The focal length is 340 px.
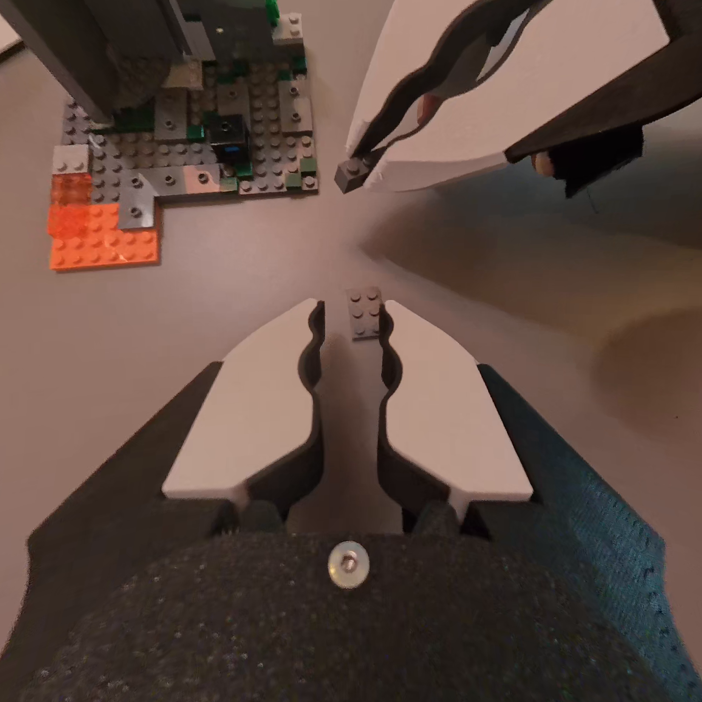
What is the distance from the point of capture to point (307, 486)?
0.078 metres

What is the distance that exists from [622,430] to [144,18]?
29.5cm

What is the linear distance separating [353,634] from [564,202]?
20.8cm

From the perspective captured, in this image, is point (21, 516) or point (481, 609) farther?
point (21, 516)

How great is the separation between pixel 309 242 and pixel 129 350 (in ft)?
0.323

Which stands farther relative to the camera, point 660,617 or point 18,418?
point 18,418

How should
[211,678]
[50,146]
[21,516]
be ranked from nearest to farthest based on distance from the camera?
1. [211,678]
2. [21,516]
3. [50,146]

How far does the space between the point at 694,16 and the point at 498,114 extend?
0.043m

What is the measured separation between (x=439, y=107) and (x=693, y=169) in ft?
0.584

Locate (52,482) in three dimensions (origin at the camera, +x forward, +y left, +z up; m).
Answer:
(0.150, 0.125, -0.054)

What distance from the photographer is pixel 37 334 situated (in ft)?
0.522

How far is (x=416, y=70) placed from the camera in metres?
0.105

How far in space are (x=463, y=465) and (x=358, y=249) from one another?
0.415 feet

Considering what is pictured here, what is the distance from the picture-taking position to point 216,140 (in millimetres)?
155

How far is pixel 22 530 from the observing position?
0.483 ft

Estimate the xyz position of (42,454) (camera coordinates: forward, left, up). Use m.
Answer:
(0.152, 0.132, -0.043)

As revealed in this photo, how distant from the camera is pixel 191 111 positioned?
17.5cm

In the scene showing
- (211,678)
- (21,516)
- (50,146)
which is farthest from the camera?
(50,146)

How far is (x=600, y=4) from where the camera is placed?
79mm

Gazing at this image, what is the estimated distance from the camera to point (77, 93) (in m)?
0.147

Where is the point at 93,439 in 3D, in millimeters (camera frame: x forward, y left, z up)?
(153, 111, -37)

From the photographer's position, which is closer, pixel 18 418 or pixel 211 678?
pixel 211 678

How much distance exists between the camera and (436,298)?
0.167m
